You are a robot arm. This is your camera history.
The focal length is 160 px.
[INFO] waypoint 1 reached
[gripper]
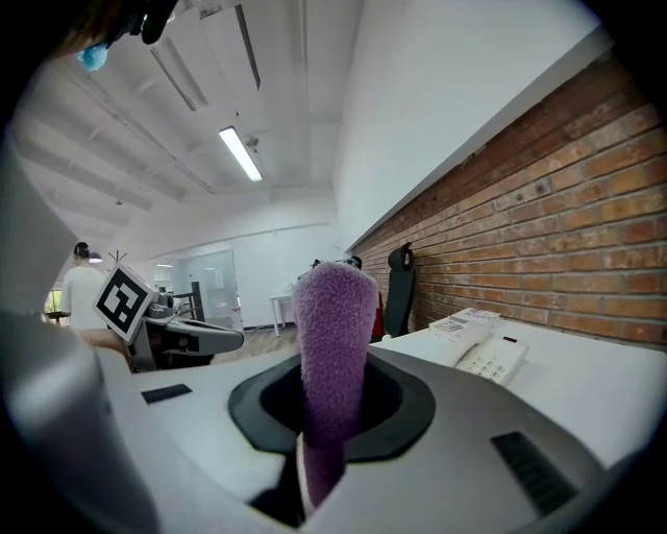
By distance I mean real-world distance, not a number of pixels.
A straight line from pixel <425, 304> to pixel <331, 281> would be 116 cm long.
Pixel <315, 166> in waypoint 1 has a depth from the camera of 282 cm.
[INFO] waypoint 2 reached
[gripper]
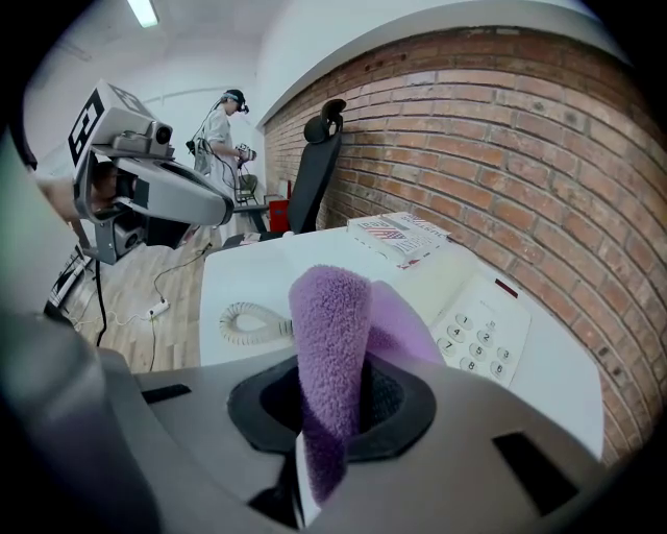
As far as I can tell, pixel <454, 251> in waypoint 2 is 38 cm from the camera.
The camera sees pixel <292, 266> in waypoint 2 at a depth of 26 cm.
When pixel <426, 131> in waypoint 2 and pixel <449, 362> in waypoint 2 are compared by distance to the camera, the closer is pixel <449, 362> in waypoint 2.
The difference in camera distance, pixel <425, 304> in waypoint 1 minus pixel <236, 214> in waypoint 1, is -220 cm.
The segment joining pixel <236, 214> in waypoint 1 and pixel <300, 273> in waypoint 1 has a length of 207 cm.
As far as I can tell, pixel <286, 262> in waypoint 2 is 27 cm from the camera.
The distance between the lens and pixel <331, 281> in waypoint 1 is 7 cm.
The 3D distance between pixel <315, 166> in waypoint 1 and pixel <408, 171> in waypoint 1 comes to 264 cm.
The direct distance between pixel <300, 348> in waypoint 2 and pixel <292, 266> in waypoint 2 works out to 21 cm.
